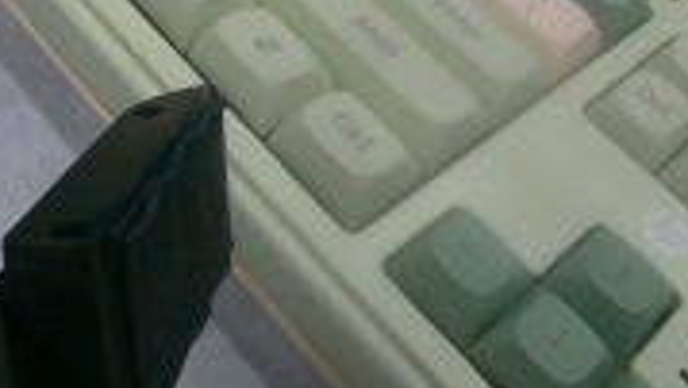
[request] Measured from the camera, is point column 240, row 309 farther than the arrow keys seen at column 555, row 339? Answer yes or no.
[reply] yes
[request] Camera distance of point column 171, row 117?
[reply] 9.1 centimetres
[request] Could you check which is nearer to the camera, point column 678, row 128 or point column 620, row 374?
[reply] point column 620, row 374
